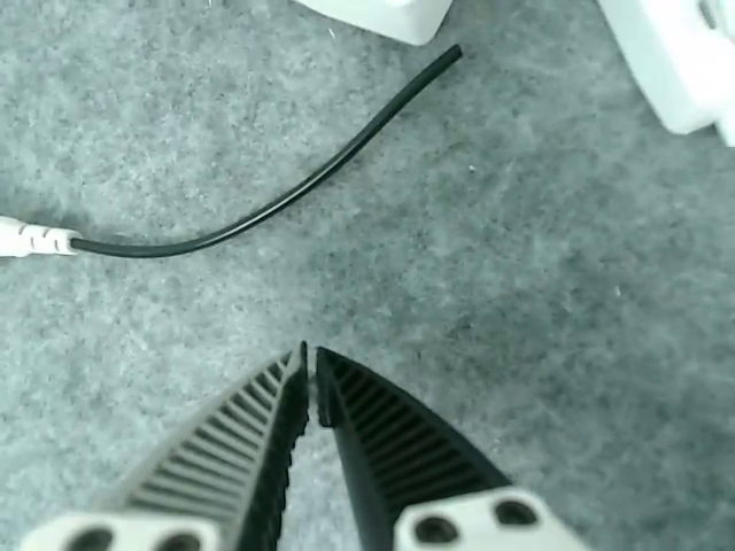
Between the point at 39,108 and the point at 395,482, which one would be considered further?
the point at 39,108

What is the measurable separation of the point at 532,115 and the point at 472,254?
0.116 ft

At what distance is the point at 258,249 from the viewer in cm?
13.9

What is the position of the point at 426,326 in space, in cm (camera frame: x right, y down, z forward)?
(1.7, 1.4, 12.9)

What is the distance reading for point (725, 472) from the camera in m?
0.116

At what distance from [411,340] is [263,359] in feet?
0.131

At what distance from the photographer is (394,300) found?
131 mm

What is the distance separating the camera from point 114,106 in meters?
0.150

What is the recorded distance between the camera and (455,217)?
0.127m

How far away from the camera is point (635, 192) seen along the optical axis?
0.119m

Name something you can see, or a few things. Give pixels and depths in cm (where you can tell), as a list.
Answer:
- table [552,287]: 12.3 cm
- cable [287,196]

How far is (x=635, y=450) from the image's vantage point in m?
0.119

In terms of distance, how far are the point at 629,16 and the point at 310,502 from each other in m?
0.137

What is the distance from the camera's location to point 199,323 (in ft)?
0.468

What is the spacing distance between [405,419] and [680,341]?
6.7cm

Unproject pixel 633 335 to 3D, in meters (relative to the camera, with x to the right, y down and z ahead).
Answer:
(0.063, 0.015, 0.119)
